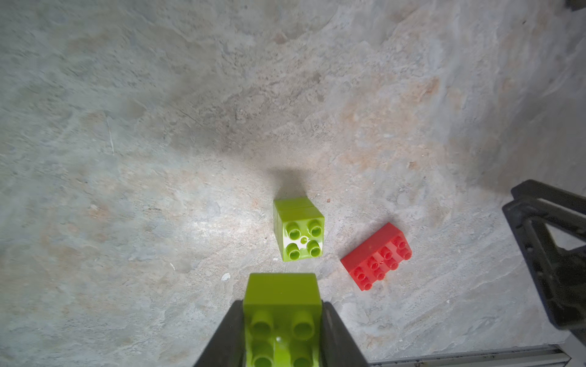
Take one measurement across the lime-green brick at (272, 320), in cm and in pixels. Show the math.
Physical size ≈ 2.9 cm
Endpoints: (244, 320), (320, 320)
Size in pixels = 320 - 244 = 76 px
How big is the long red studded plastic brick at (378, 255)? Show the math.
Physical size ≈ 6.1 cm
Endpoints: (352, 277), (404, 236)
Size in pixels = √((404 - 352)² + (277 - 236)²) = 66 px
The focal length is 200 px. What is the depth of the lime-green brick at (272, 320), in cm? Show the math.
Depth = focal length · physical size / size in pixels = 200 · 2.9 / 76 = 7.6 cm
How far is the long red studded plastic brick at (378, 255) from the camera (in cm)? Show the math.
Depth = focal length · physical size / size in pixels = 200 · 6.1 / 66 = 18.5 cm
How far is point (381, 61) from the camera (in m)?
0.154
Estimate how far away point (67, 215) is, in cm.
14.4
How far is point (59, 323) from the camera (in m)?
0.167
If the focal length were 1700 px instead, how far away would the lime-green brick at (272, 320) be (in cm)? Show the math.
Depth = focal length · physical size / size in pixels = 1700 · 2.9 / 76 = 64.9 cm
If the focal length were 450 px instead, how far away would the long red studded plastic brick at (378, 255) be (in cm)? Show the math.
Depth = focal length · physical size / size in pixels = 450 · 6.1 / 66 = 41.6 cm
